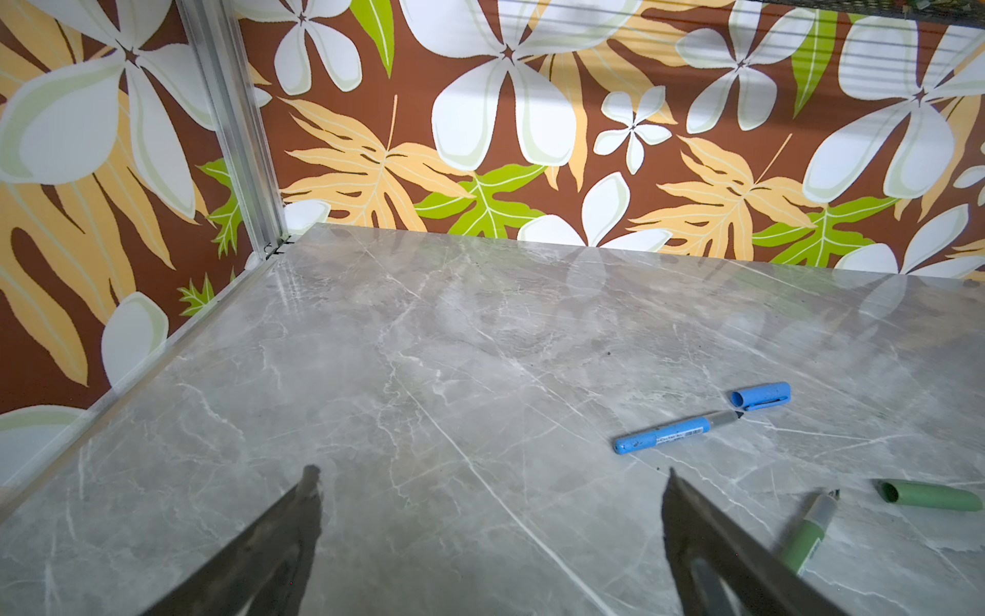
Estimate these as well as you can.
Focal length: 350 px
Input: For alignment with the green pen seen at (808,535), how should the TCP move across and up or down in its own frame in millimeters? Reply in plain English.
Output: The offset is 193 mm to the right and 123 mm down.
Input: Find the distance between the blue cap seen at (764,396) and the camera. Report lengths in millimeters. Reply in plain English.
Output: It's 294 mm away.
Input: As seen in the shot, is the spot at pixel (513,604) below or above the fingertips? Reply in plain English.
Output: In the shot, the spot at pixel (513,604) is below the fingertips.
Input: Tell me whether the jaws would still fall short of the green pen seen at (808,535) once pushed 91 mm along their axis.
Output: Nope.
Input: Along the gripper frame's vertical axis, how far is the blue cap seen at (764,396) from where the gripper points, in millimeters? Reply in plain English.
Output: In the end effector's frame, the vertical correction needed to align with the blue cap seen at (764,396) is 110 mm down.
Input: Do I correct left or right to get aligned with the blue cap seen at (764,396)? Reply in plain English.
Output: Right!
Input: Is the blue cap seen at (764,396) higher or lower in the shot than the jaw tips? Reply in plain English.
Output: The blue cap seen at (764,396) is higher in the shot.
